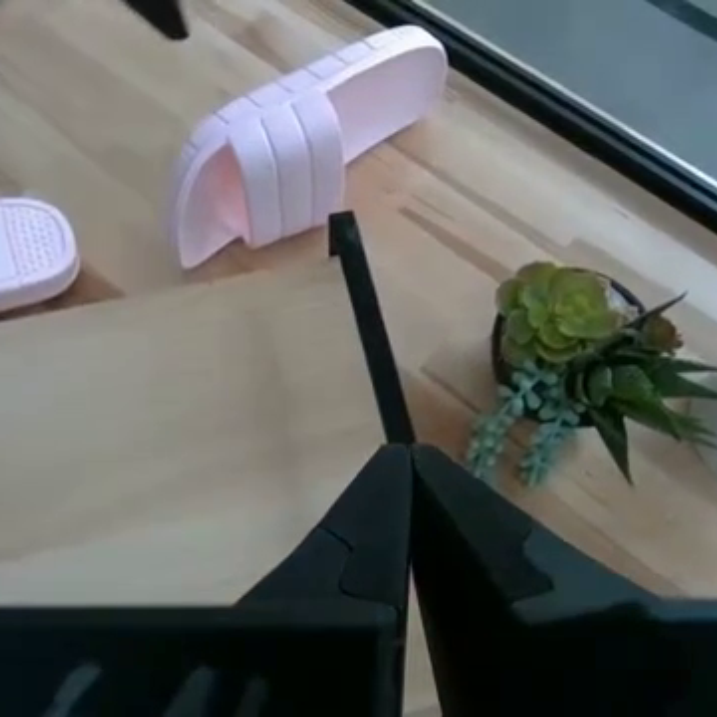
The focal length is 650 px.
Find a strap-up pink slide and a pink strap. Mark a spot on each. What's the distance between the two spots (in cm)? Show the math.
Strap-up pink slide: at (257, 180), depth ≈ 40.7 cm
Pink strap: at (289, 148), depth ≈ 40.4 cm
Offset in the image plane ≈ 2.8 cm
Depth offset = 40.7 - 40.4 = 0.3 cm
Total distance = √(offset in the image plane² + depth offset²) = √(2.8² + 0.3²) = 2.8 cm
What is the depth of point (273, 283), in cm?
30.5
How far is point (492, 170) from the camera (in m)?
0.512
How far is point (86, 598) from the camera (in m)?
0.256
